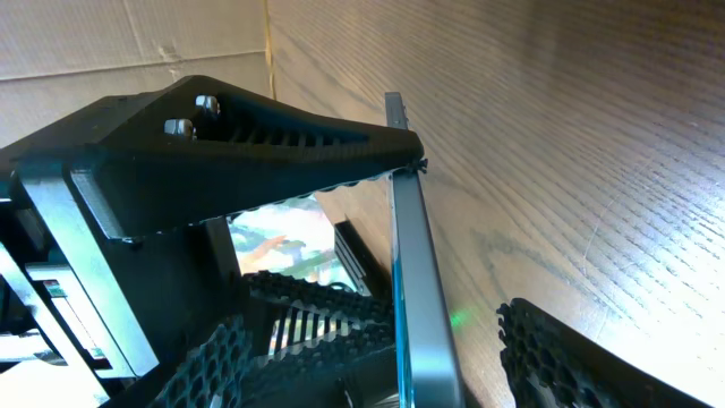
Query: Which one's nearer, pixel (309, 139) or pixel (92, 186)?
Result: pixel (92, 186)
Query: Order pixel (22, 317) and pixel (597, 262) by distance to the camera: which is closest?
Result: pixel (22, 317)
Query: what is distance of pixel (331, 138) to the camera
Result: about 10.6 cm
